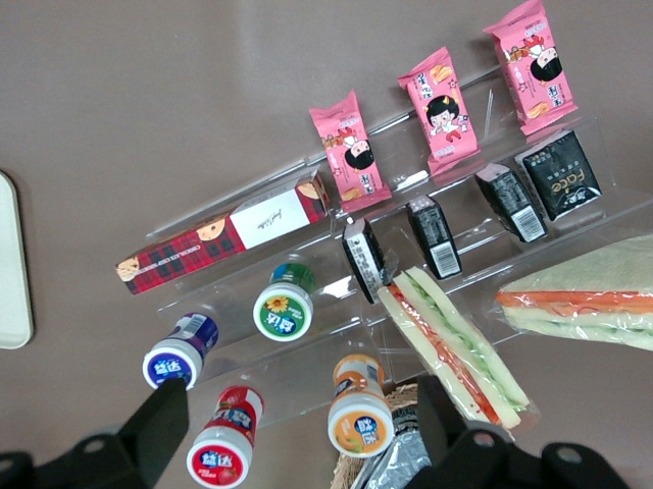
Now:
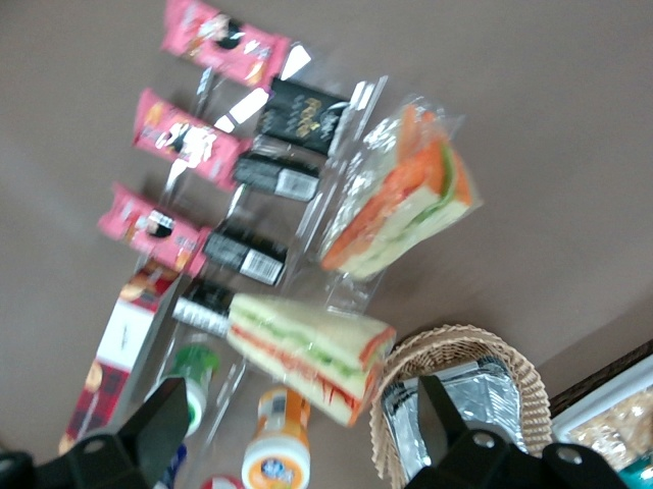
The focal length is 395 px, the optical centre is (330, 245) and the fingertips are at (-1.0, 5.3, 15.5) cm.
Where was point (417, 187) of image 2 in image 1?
out of view
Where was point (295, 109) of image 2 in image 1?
[568, 168]
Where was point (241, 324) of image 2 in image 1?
[408, 293]
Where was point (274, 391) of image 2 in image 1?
[368, 359]
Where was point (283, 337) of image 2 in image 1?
[452, 333]
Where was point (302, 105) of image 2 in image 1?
[573, 170]
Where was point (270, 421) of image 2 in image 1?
[369, 383]
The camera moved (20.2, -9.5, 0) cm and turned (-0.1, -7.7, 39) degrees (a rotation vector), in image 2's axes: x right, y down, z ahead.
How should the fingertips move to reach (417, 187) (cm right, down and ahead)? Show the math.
Match in image 1: out of view, so can't triangulate
Estimated depth ≈ 23.4 cm
Right of the camera = (x − centre x) × depth / focal length = (417 − 330) × 23.4 / 395 = 5.2 cm
Down from the camera = (y − centre y) × depth / focal length = (187 − 245) × 23.4 / 395 = -3.4 cm
Offset = (right, down, depth) − fingertips = (5.2, -3.4, 23.4) − (-1.0, 5.3, 15.5) = (6.2, -8.7, 7.9) cm
Is that point where the fingertips would close? no
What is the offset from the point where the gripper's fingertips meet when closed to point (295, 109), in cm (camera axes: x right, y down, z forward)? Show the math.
Match in image 1: (568, 168)
Lens distortion: small
With the camera's turn undone = (568, 168) rotated by (0.1, 7.7, -39) degrees = (528, -1)
Parallax in x = 528 − 295 = 233 px
Pixels from centre = 528 − 330 = 198 px
Depth = (focal length × move right − pixels from centre × move ahead) / parallax = (395 × 20.2 − 198 × 0) / 233 = (7979 − 0) / 233 = 7979 / 233 = 34.2 cm
Right of the camera = (x − centre x) × depth / focal length = (295 − 330) × 34.2 / 395 = -3.0 cm
Down from the camera = (y − centre y) × depth / focal length = (109 − 245) × 34.2 / 395 = -11.8 cm
Offset = (right, down, depth) − fingertips = (-3.0, -11.8, 34.2) − (-1.0, 5.3, 15.5) = (-2.0, -17.1, 18.7) cm
Is that point where the fingertips would close? no
